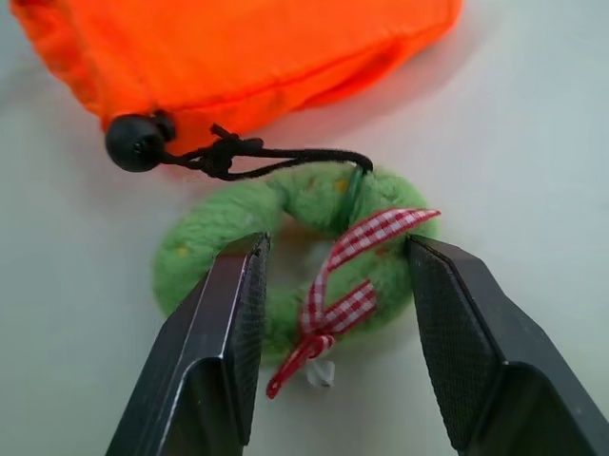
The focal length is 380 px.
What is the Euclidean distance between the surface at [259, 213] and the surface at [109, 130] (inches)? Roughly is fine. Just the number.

2

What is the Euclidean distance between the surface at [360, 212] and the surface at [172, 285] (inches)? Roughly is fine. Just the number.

2

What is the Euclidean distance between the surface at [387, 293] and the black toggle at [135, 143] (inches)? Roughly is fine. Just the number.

3

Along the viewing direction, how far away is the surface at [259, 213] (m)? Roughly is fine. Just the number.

0.11

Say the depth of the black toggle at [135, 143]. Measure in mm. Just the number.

104

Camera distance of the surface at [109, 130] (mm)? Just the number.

104

